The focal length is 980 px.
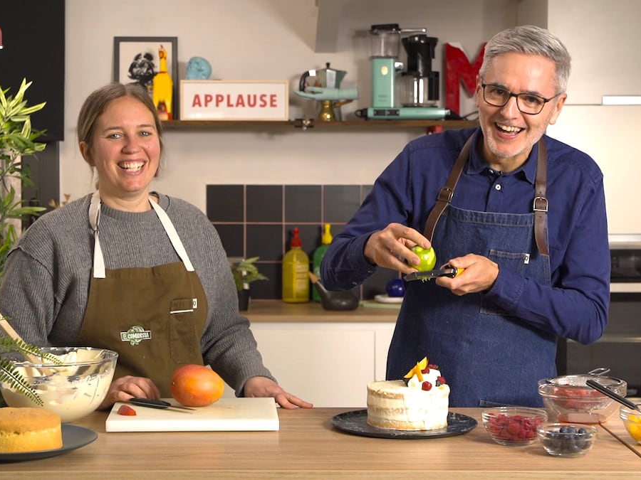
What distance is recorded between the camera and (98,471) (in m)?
1.55

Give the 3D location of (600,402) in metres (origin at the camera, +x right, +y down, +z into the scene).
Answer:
(0.53, 0.31, 1.87)

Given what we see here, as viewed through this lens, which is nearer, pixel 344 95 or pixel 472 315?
pixel 472 315

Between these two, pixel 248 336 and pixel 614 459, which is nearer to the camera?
pixel 614 459

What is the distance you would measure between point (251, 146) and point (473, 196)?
7.59ft

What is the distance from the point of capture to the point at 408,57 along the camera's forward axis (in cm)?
433

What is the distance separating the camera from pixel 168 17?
174 inches

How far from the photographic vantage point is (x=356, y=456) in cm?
164

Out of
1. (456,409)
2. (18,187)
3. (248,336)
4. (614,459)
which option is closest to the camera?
(614,459)

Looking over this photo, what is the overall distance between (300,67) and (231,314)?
222 cm

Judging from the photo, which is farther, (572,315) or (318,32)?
(318,32)

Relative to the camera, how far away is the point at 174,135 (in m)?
4.46

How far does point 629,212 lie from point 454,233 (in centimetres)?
190

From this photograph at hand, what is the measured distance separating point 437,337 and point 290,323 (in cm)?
182

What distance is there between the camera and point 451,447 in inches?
67.3

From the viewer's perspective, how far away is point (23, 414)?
1.63 metres

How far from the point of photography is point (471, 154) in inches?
91.2

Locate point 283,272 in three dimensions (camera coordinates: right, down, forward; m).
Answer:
(-0.17, 0.15, 4.49)

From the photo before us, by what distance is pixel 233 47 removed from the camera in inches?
174

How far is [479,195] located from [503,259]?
163 millimetres

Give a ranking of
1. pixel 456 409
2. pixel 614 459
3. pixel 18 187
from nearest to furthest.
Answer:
pixel 614 459 < pixel 456 409 < pixel 18 187

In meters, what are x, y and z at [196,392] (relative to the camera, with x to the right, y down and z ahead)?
(-0.24, 0.29, 1.87)

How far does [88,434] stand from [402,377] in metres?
0.88
